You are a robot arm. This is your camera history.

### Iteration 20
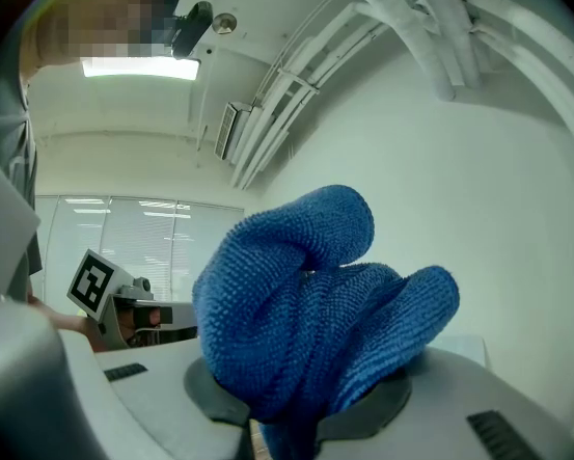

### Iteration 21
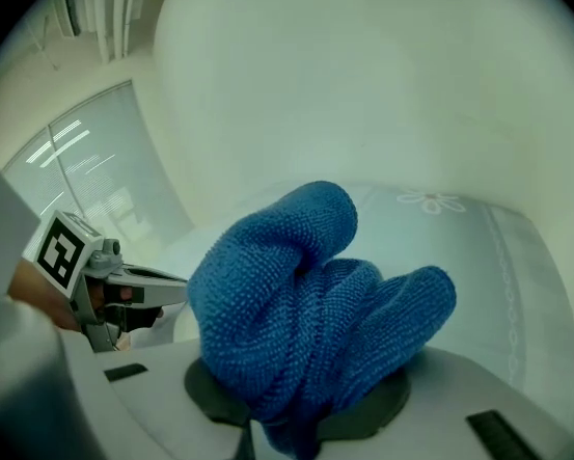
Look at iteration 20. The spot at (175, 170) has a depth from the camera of 7 ft.
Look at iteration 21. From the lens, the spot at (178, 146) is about 3 ft away.
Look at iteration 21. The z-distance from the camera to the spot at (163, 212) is 4 ft.
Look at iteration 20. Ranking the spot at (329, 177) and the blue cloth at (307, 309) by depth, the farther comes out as the spot at (329, 177).
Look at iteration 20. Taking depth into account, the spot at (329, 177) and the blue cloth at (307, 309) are 5 ft apart.
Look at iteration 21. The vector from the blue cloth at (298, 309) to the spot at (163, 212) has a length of 5 ft.
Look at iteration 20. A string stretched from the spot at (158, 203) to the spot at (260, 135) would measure 6 ft.
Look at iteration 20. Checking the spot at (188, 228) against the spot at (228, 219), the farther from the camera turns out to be the spot at (228, 219).
